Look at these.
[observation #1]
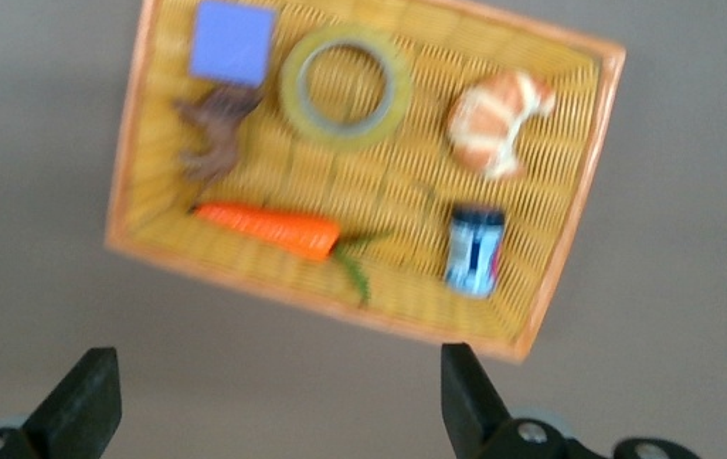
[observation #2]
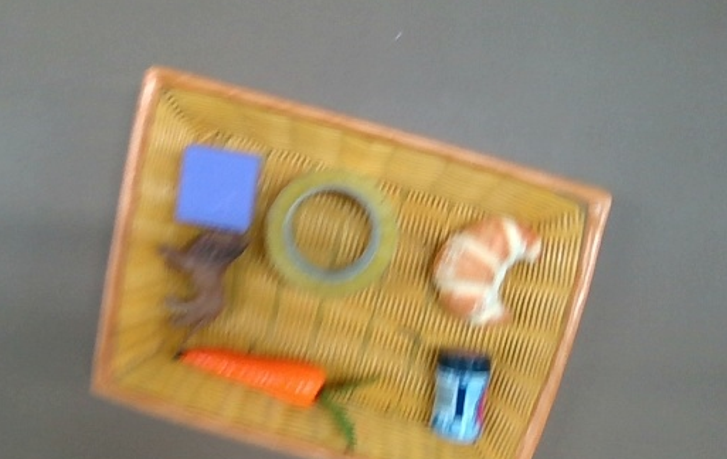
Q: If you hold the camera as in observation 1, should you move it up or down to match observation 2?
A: up
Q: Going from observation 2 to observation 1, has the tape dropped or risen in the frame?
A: risen
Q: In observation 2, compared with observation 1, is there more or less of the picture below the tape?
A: less
